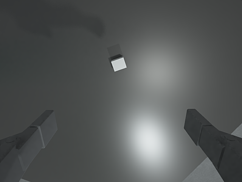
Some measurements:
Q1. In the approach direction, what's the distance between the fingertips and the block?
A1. Approx. 26.1cm

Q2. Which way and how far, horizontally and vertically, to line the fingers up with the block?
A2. 0.4cm left, 0.2cm up

